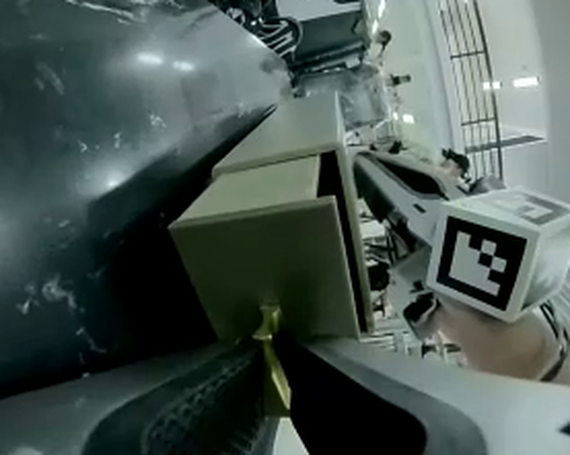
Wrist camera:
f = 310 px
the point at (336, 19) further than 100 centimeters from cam Yes.
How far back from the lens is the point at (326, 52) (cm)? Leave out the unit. 268.3
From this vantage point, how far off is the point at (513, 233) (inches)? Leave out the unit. 6.4
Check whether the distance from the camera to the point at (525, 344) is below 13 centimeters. No.
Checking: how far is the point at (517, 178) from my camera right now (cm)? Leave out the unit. 560.9
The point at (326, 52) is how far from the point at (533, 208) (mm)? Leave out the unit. 3019
